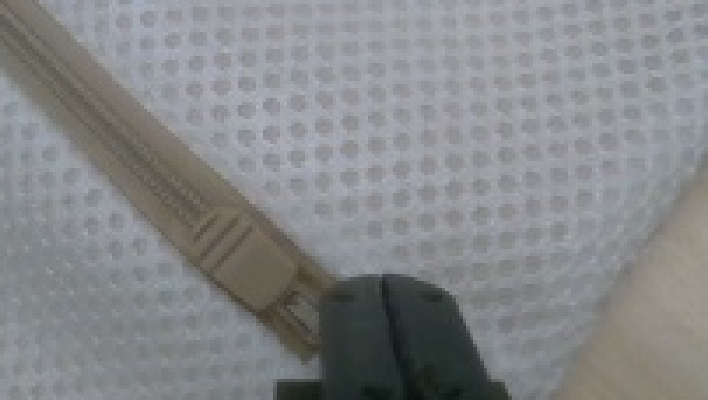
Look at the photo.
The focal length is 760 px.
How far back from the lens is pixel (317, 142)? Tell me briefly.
Approximately 12.4 cm.
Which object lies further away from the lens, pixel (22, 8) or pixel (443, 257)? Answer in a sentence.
That would be pixel (22, 8).
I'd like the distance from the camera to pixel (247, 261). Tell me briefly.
Depth: 11.7 cm.
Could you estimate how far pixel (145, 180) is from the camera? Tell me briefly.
Estimated at 12.3 cm.
